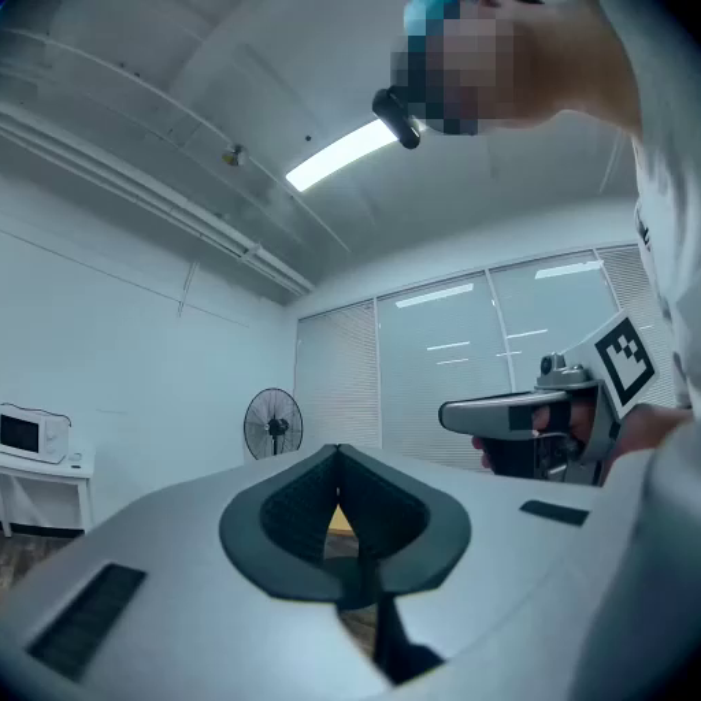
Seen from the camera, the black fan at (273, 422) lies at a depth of 2049 mm.
